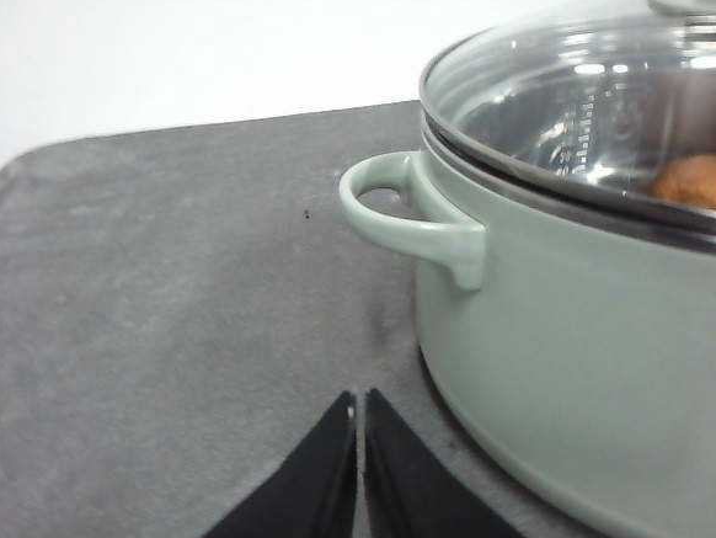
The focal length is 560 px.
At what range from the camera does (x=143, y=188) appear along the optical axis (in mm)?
566

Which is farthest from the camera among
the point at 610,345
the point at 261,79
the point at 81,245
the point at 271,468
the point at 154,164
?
the point at 261,79

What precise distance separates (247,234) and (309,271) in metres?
0.086

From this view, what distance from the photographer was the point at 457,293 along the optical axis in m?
0.208

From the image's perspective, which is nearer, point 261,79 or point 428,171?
point 428,171

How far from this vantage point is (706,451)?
0.155m

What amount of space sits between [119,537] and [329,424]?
182 mm

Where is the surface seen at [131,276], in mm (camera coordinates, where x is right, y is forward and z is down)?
(-169, 421, 6)

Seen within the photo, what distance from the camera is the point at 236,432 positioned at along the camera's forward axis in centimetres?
28.3

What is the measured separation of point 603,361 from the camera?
16.2cm

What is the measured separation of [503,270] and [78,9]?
25.82 inches

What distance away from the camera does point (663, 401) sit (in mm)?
155

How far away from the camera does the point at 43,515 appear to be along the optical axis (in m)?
0.252

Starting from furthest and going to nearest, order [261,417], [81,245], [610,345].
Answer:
[81,245], [261,417], [610,345]

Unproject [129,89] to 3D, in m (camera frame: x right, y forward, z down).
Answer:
(-0.278, 0.690, -0.219)

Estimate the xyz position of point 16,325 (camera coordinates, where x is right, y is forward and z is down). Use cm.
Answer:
(-22.8, 38.0, 3.8)

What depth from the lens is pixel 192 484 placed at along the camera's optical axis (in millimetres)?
259

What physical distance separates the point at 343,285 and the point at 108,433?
168mm

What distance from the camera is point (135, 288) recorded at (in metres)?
0.406

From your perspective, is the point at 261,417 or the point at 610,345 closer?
the point at 610,345

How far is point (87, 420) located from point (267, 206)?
0.252 meters

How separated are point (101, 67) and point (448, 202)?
62.5 centimetres

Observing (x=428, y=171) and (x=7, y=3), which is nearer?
(x=428, y=171)
